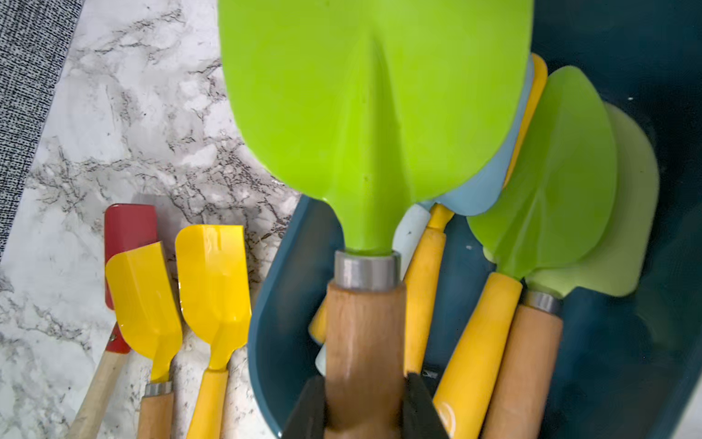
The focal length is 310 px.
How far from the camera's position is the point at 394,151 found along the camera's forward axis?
0.077m

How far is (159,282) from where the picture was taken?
9.99 inches

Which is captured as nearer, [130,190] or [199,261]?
[199,261]

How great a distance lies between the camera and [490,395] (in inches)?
5.92

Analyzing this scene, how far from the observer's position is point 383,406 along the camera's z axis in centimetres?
7.2

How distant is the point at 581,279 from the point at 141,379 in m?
0.335

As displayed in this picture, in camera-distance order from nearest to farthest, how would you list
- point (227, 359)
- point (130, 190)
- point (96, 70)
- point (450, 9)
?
point (450, 9), point (227, 359), point (130, 190), point (96, 70)

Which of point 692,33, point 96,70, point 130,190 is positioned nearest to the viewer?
point 692,33

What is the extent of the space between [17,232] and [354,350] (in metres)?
0.477

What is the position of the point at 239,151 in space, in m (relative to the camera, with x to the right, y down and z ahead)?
(-0.095, -0.054, 0.267)

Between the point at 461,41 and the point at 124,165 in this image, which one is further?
the point at 124,165

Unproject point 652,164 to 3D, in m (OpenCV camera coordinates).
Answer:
(0.145, -0.025, 0.143)

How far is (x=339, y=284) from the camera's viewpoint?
79mm

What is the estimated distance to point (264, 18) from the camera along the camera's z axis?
0.244 feet

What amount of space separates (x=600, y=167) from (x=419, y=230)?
0.303ft

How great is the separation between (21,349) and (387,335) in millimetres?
448

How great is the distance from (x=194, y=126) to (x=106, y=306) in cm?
17.9

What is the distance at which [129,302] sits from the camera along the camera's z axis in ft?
0.864

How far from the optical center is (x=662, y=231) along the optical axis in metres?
0.139

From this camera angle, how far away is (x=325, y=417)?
0.081 m

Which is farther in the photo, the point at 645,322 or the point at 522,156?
the point at 522,156

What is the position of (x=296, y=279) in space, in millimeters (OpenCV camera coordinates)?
(-30, 31, 171)

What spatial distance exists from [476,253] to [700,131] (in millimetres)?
113
